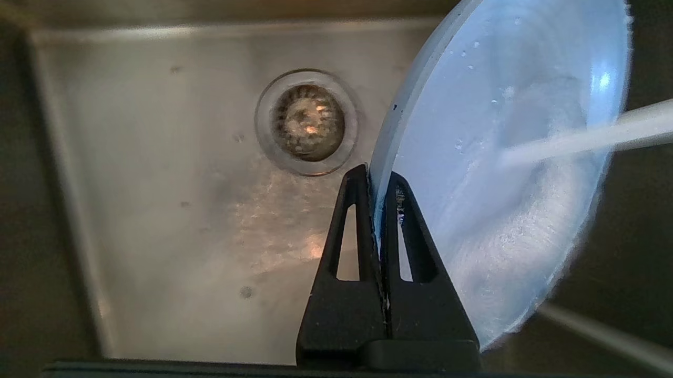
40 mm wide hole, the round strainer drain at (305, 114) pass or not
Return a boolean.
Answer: false
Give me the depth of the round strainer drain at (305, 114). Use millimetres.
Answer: 350 mm
